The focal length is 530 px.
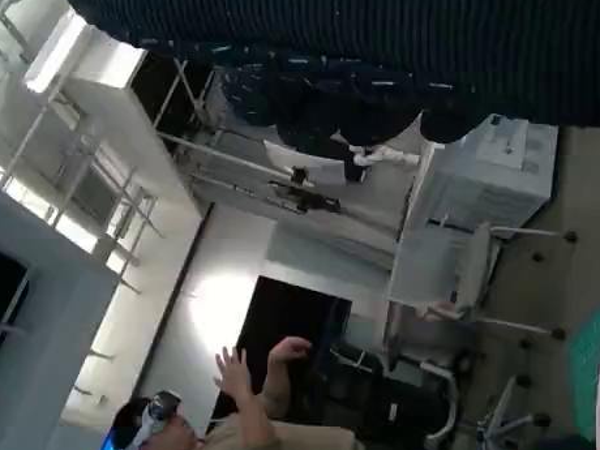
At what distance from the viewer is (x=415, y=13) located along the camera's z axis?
0.08 meters

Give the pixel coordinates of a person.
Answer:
(243,445)

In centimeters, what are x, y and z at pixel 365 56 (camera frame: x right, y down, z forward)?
(1.1, -2.9, 8.9)

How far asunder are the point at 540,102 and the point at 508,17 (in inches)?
0.56

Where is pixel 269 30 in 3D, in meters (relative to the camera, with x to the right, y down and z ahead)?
(-0.006, -0.035, 0.093)

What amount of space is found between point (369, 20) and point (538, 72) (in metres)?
0.03

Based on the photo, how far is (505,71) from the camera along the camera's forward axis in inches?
3.19

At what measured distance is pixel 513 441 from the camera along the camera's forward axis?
2010 millimetres

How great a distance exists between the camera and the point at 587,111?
7.9 cm

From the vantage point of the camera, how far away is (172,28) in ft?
0.32

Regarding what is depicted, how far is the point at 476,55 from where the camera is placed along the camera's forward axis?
0.08 metres

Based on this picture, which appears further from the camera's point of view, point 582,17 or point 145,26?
point 145,26

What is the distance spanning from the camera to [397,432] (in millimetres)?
2633

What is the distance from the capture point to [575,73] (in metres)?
0.08
